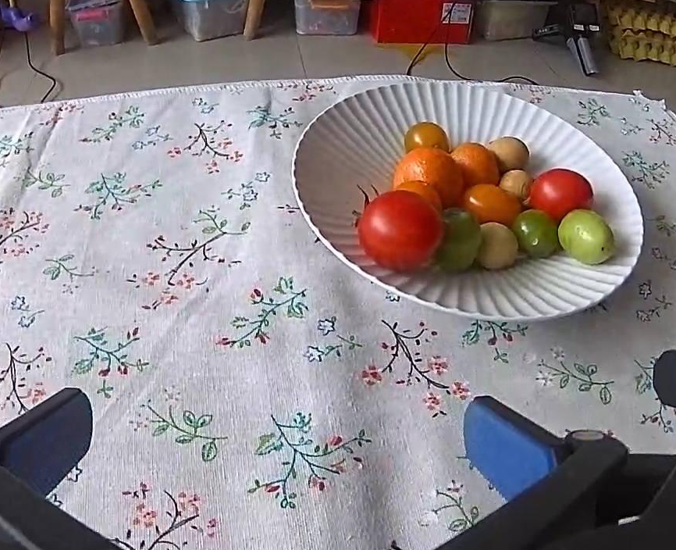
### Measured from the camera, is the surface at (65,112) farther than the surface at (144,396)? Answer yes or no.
yes

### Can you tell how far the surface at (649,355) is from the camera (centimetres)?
approx. 29.7 cm

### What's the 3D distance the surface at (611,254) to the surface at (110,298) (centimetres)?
approx. 27.1 cm

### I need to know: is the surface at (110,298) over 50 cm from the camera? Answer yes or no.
no

